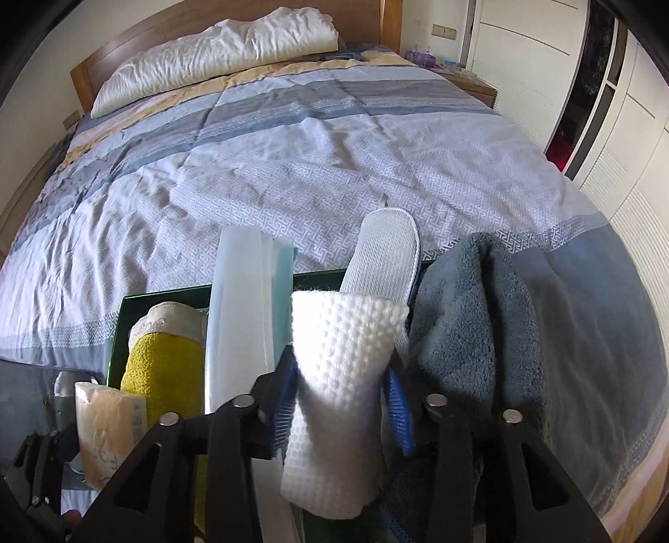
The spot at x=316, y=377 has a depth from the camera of nine centimetres.
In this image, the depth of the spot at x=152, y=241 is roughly twenty-four centimetres.
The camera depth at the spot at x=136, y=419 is ten centimetres.
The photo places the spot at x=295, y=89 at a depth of forty-nine centimetres.
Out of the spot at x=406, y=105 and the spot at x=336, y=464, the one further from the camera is the spot at x=406, y=105.
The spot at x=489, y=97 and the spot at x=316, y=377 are one hundred fifty-five centimetres apart.
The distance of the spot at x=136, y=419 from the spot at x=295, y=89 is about sixty-four centimetres.
